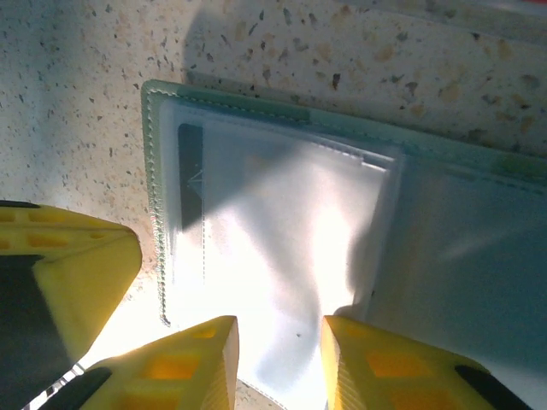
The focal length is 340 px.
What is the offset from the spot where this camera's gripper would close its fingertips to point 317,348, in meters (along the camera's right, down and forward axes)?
(0.013, 0.011, 0.015)

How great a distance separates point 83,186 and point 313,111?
0.130 meters

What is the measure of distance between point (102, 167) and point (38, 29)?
6.3 centimetres

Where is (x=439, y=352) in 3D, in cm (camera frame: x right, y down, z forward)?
(3.4, 2.9, 6.8)

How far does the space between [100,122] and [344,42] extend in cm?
10.8

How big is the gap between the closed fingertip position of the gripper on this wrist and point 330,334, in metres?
0.019

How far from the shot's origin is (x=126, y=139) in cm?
13.2

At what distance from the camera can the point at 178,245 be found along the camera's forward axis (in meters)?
0.131

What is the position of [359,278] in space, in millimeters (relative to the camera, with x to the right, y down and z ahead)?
(23, 19, 89)

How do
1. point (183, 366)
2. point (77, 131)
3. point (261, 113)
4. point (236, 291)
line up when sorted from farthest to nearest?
point (77, 131), point (236, 291), point (261, 113), point (183, 366)

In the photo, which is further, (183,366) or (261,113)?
(261,113)

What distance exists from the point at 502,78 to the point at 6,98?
22.2cm

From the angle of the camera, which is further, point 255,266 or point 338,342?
point 255,266

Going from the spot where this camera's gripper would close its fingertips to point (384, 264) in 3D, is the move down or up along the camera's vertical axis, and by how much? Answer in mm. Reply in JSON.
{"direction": "up", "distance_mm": 20}

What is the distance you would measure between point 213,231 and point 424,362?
75mm

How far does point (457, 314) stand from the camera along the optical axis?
0.079 meters

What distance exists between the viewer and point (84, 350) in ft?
0.318

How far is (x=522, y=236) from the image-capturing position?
0.067 m

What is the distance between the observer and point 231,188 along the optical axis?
4.11 inches

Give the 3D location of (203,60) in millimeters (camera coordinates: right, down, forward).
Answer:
(-21, -44, 100)

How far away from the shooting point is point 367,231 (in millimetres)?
83

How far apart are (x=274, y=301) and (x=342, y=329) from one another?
35mm

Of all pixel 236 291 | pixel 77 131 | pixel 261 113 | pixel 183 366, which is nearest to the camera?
pixel 183 366

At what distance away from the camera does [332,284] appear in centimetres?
9.5

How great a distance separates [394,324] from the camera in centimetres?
8.9

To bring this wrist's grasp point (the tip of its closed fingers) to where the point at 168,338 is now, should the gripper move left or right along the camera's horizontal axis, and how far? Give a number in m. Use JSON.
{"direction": "left", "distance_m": 0.026}

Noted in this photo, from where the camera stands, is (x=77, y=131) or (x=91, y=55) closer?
(x=91, y=55)
